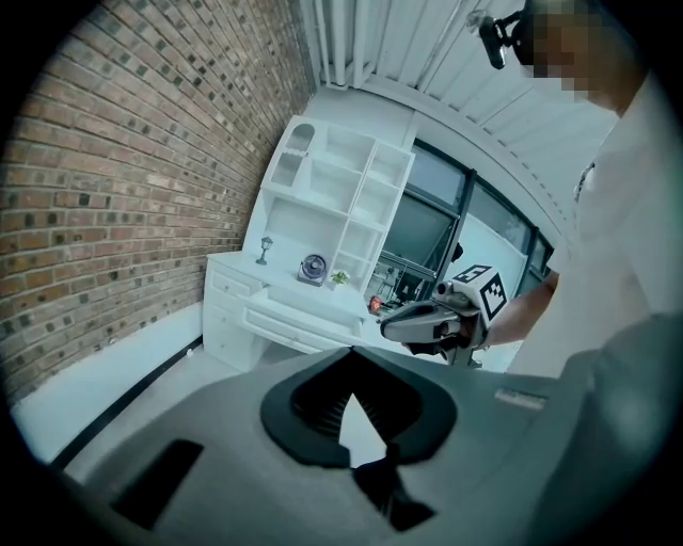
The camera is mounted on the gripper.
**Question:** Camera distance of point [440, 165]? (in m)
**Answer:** ~1.649 m

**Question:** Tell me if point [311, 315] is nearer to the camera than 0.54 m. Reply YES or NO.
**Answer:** NO

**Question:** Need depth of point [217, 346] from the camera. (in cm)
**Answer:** ~88.4 cm

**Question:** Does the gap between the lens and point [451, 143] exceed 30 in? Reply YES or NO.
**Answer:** YES

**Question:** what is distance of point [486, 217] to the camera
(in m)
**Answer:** ~1.745 m

